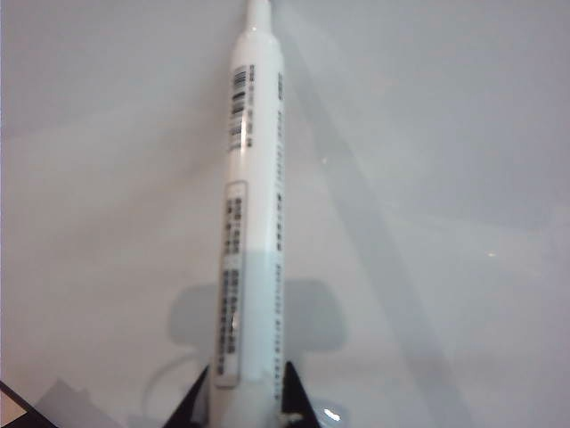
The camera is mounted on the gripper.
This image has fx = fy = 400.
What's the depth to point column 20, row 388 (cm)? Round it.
About 37 cm.

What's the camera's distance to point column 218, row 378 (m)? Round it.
About 0.09 m.

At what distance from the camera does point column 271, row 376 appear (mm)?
About 88 mm.

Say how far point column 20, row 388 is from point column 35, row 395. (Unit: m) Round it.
About 0.02 m.

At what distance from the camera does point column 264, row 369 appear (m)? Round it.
About 0.09 m.

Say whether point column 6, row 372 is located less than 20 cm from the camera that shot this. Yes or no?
No.

